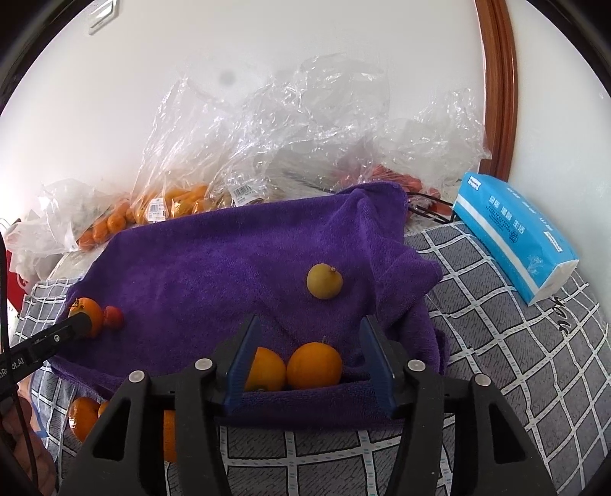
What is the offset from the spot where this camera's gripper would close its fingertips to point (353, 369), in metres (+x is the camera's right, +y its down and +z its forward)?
(0.025, 0.030, 0.000)

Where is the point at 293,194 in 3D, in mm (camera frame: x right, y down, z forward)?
(-21, -82, 285)

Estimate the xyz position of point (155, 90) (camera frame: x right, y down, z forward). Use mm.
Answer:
(-280, -307, 270)

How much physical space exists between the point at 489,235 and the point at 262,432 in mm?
264

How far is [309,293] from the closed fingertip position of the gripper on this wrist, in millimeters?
61

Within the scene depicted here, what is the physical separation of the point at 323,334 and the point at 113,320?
191 millimetres

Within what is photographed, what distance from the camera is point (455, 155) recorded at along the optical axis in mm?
300

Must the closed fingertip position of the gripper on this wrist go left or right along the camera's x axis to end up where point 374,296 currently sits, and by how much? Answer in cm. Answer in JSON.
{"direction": "right", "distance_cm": 4.8}

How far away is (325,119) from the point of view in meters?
0.215

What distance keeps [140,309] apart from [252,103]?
0.317m

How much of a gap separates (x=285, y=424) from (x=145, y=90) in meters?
0.518

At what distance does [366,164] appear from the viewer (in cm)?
26.4

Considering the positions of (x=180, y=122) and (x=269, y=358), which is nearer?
(x=269, y=358)

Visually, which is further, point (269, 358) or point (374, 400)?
point (269, 358)

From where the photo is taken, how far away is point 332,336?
0.155m

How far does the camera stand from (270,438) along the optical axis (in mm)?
108

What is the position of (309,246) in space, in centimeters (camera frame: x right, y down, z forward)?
(-0.1, -1.4, 23.6)

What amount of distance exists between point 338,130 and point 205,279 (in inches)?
8.11

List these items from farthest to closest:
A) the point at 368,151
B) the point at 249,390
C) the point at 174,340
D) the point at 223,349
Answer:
1. the point at 368,151
2. the point at 174,340
3. the point at 249,390
4. the point at 223,349

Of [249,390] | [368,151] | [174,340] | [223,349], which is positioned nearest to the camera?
[223,349]

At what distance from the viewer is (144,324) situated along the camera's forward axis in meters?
0.172

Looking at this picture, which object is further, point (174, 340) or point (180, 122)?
point (180, 122)

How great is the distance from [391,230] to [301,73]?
0.571 feet

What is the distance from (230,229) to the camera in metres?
0.255

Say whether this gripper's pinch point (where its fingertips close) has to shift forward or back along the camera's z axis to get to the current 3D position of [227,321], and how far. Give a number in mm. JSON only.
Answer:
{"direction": "forward", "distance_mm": 44}

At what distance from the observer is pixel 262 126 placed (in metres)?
0.247

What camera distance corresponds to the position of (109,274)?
210 mm
